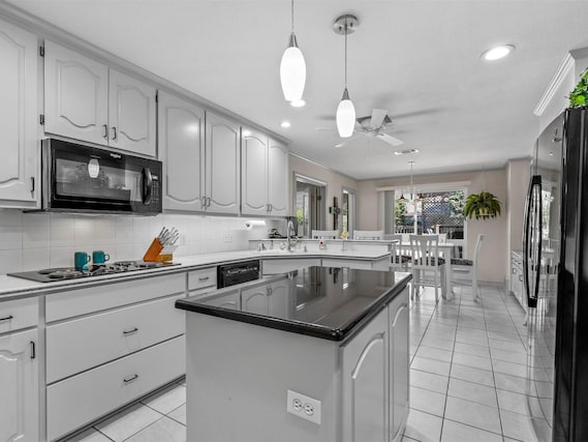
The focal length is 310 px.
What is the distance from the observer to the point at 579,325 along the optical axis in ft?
4.54

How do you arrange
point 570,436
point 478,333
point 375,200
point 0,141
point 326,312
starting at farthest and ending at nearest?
point 375,200, point 478,333, point 0,141, point 570,436, point 326,312

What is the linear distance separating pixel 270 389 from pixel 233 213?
8.32 feet

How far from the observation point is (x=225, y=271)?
2765mm

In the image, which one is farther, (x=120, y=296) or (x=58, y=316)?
(x=120, y=296)

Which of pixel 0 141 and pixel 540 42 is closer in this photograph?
pixel 0 141

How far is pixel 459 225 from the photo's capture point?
7225mm

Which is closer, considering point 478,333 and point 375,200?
point 478,333

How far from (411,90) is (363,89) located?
443mm

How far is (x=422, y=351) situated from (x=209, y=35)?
315 centimetres

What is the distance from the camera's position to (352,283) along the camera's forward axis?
1.63m

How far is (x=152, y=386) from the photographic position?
2122mm

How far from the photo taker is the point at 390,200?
796 centimetres

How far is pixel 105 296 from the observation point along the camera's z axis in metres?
1.85

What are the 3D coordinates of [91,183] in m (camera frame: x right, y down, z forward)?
(-1.36, -0.25, 2.06)

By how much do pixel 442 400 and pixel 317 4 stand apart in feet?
8.61

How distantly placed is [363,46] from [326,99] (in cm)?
91

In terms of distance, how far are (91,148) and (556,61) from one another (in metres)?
3.35

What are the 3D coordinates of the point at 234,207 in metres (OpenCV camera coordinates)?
(-0.66, -0.15, 3.40)

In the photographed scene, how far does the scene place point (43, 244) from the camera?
2087 millimetres

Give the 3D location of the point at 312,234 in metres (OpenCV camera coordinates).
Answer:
(0.31, 0.23, 5.34)

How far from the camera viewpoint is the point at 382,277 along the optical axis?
1.77 m

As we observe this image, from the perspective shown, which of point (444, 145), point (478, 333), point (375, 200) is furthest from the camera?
point (375, 200)
